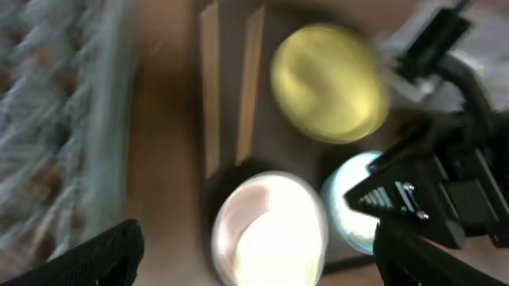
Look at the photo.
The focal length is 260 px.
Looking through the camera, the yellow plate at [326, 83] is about 40 cm away.
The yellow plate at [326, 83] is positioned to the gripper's right.
